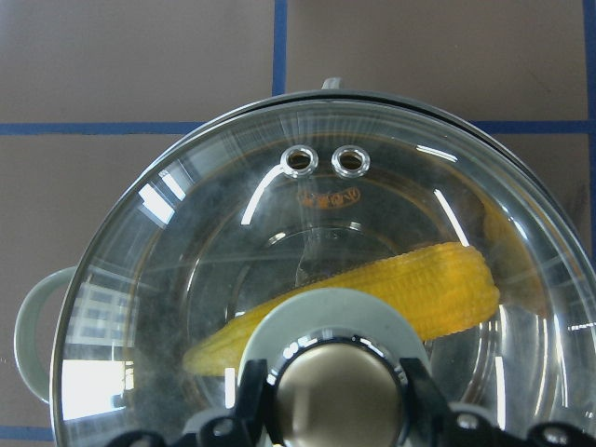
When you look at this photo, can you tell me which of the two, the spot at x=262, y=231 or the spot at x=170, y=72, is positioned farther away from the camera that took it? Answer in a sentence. In this photo, of the spot at x=262, y=231 and the spot at x=170, y=72, the more distant one is the spot at x=170, y=72.
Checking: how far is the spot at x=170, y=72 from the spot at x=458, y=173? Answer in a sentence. The estimated distance from the spot at x=458, y=173 to the spot at x=170, y=72 is 0.246 m.
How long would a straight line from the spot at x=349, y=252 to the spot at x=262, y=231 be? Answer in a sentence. As the crow flies, the spot at x=349, y=252 to the spot at x=262, y=231 is 0.049 m.
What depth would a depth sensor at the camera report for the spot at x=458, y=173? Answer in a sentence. The z-distance from the camera to the spot at x=458, y=173 is 0.206 m.
